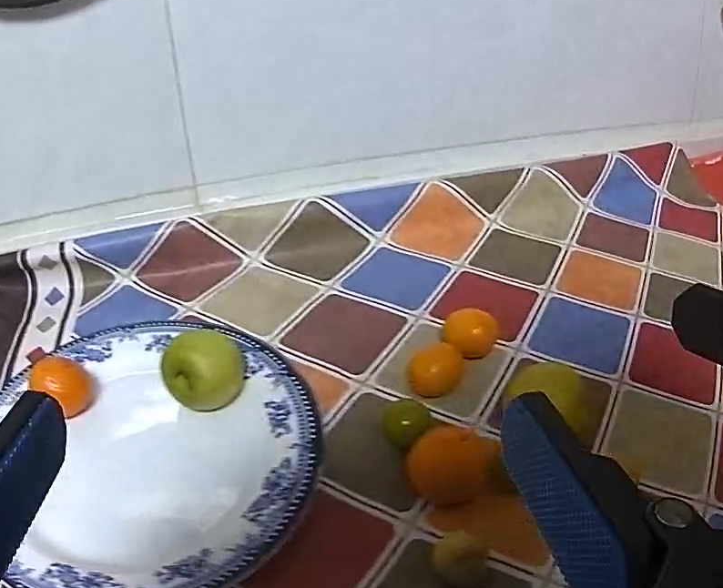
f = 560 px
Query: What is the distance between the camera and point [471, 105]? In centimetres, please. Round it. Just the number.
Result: 49
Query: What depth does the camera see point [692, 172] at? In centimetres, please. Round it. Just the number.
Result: 55
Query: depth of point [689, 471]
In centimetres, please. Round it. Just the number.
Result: 28
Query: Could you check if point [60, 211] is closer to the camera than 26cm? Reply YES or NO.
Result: NO.
